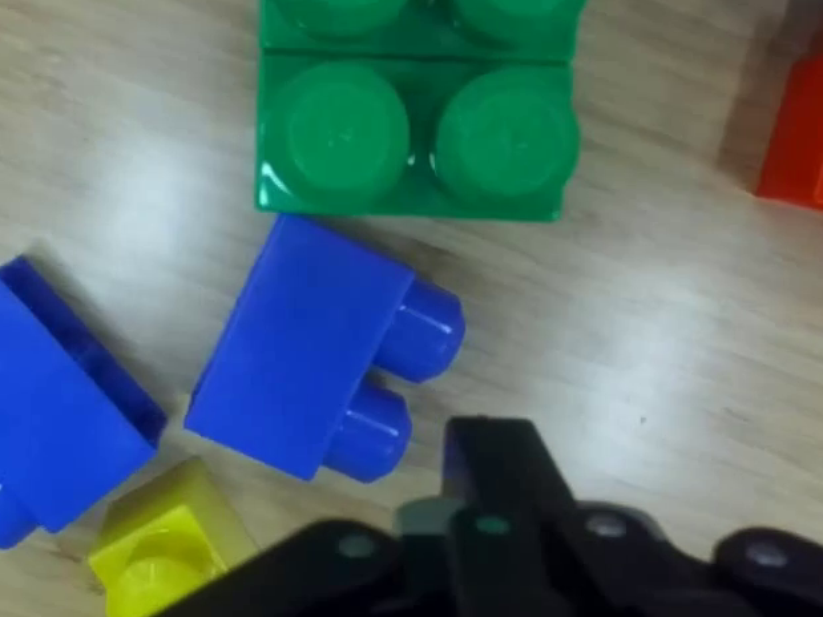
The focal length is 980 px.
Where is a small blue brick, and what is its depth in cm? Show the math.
Position in the image: (337, 317)
Edge pixels: (279, 468), (381, 256)
Apparent span = sqrt((381 - 279)^2 + (468 - 256)^2) = 235 px
Physical span ≈ 6.1 cm
Distance from the camera = focal length * physical span / apparent span = 980 * 6.1 / 235 = 25.4 cm
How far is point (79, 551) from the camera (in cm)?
29.5
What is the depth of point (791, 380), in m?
0.29
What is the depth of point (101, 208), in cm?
27.1
